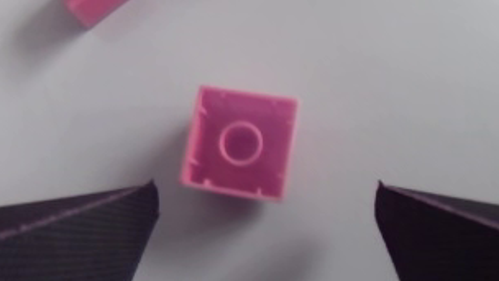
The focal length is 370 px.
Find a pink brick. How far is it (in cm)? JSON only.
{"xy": [242, 130], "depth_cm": 11.4}
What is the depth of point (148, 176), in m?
0.131
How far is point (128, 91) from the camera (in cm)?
14.0
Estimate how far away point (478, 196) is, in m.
0.123
